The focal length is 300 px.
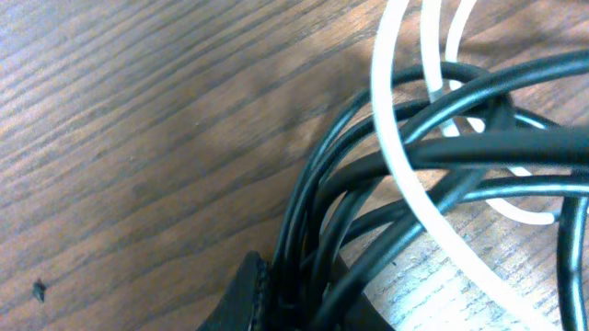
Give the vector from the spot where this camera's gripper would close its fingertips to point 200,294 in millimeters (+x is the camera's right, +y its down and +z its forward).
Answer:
(-32, 9, 4)

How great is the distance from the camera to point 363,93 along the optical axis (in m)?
0.106

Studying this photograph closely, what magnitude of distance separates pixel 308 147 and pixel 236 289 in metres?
0.054

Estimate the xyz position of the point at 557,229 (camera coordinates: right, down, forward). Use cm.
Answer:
(8.4, 2.1, 9.5)

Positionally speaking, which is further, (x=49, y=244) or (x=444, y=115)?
(x=49, y=244)

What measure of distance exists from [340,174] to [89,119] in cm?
9.9

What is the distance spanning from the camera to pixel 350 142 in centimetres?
9.5

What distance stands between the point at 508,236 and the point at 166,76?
135 mm

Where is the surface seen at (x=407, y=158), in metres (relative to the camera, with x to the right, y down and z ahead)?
(0.022, -0.001, 0.061)

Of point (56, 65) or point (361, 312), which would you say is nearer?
point (361, 312)

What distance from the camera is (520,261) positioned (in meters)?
0.097

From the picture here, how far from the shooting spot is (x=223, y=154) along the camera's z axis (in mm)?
108

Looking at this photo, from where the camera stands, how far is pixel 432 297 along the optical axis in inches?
3.77

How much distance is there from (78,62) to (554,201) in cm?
18.2

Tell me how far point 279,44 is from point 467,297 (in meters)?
0.110

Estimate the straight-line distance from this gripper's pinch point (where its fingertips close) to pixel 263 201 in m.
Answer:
0.025

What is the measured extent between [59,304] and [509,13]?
7.62 inches

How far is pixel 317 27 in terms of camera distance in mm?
115

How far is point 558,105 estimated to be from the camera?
0.106 metres

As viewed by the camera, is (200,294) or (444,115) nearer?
(444,115)

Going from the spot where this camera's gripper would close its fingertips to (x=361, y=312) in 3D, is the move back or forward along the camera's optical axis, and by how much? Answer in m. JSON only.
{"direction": "back", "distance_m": 0.035}

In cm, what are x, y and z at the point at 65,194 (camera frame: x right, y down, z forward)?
(-8.4, 1.0, 10.7)

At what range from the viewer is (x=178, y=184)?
0.106 m

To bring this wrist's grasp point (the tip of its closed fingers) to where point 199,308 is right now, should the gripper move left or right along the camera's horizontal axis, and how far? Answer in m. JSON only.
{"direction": "left", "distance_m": 0.032}

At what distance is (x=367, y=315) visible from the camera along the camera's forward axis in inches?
2.33
